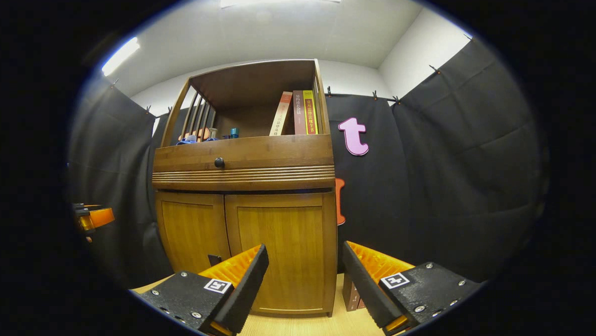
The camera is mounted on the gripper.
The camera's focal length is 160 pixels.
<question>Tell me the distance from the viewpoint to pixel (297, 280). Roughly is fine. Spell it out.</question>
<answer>Thirty-four centimetres</answer>
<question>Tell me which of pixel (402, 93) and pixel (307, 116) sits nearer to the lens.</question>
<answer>Pixel (307, 116)</answer>
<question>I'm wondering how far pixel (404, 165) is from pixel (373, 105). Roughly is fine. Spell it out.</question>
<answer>Fifty-nine centimetres</answer>
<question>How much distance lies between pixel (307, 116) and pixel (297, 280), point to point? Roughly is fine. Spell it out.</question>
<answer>Sixty-four centimetres</answer>
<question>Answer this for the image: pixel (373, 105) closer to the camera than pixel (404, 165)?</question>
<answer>No</answer>
